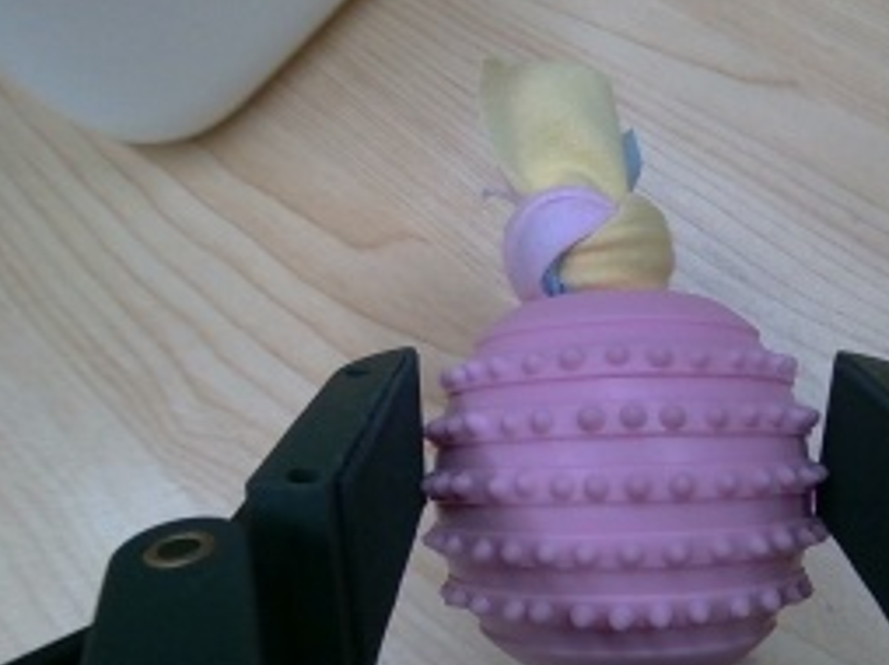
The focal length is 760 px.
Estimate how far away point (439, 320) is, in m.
0.187
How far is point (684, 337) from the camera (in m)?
0.092
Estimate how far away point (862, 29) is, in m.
0.206
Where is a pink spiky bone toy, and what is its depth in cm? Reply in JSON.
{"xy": [621, 477], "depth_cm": 8.5}
